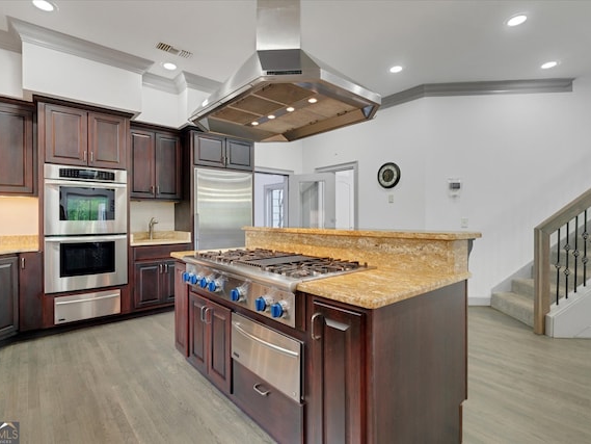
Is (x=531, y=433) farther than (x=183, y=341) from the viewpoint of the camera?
No

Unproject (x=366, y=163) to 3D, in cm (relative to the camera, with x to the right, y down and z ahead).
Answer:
(112, -93, 488)

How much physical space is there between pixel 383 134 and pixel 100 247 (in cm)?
413

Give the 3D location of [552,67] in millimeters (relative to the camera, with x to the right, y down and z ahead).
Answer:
(3085, -1867, 3748)

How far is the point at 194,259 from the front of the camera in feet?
7.21

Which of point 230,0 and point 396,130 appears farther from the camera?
point 396,130

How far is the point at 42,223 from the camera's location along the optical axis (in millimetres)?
2986

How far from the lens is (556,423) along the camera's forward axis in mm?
1792

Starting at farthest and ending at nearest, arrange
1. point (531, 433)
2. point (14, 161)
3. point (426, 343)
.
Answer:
point (14, 161) → point (531, 433) → point (426, 343)

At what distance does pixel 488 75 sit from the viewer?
13.0 ft

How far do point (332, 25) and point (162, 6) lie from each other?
1.51 meters

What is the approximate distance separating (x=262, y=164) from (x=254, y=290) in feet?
12.8

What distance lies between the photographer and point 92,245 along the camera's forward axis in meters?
3.26

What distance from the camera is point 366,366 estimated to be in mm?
1153

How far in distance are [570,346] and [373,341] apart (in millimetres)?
2859

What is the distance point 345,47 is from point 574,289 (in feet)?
11.2

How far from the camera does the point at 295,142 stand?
19.0ft

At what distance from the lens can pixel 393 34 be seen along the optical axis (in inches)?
120

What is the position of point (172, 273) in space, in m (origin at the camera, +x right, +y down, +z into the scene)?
(-1.59, 0.67, 3.86)

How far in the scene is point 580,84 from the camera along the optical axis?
405cm

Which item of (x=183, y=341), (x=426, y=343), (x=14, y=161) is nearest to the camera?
(x=426, y=343)

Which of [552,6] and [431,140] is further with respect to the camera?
[431,140]

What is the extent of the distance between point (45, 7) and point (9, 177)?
1.66 m
